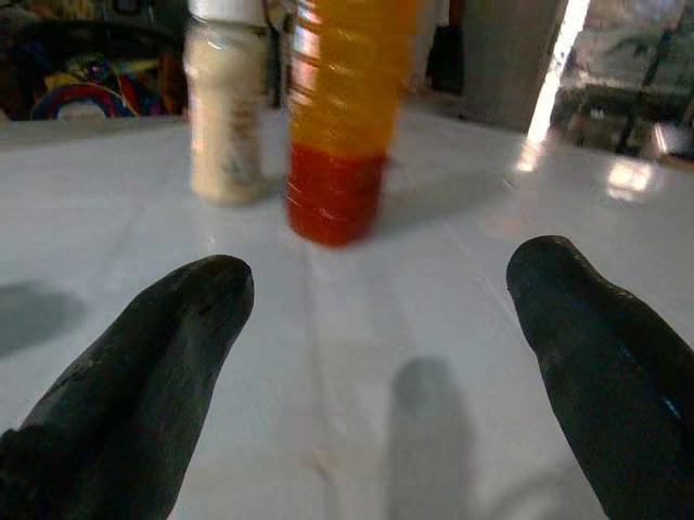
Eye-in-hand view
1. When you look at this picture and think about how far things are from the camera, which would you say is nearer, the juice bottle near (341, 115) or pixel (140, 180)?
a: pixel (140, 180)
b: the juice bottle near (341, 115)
b: the juice bottle near (341, 115)
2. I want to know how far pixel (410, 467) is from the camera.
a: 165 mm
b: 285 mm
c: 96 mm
a: 165 mm
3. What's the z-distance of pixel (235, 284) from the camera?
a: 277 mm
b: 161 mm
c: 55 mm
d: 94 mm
d: 94 mm
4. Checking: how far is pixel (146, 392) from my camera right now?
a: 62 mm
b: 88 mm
a: 62 mm
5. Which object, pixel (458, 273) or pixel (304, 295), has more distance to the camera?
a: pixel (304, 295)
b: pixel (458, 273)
b: pixel (458, 273)
